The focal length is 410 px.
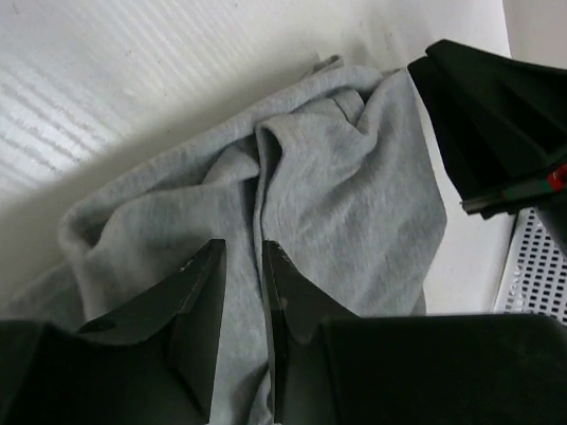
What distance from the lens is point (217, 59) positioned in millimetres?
152

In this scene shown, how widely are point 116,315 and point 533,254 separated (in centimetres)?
68.0

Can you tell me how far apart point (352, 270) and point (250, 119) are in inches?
3.96

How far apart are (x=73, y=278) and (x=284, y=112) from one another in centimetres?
9.9

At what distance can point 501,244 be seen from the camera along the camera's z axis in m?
0.618

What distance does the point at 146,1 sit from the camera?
12.5 cm

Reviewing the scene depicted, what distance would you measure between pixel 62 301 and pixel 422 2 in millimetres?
287

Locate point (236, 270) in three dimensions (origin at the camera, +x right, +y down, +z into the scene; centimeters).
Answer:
(-1.9, 2.3, 16.6)

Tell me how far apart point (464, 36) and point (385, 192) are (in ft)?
0.749

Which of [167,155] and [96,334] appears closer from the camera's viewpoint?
[96,334]

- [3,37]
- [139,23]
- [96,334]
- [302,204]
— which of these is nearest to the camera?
[96,334]

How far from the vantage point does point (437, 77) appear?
0.754 feet

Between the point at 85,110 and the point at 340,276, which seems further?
the point at 340,276

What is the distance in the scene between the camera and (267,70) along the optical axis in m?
0.174

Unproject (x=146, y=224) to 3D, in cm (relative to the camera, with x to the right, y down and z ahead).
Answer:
(-4.3, 0.4, 12.8)

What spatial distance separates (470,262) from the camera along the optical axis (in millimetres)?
490

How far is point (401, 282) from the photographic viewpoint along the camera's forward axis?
244 mm

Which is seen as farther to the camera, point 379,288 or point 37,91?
point 379,288

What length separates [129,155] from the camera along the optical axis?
5.10 inches

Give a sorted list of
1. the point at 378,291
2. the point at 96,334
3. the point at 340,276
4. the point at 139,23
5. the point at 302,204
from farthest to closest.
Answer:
the point at 378,291, the point at 340,276, the point at 302,204, the point at 139,23, the point at 96,334

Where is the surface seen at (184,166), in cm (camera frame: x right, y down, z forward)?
(-3.4, -1.6, 13.8)

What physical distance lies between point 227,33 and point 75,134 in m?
0.071

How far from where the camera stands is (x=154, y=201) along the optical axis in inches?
5.07
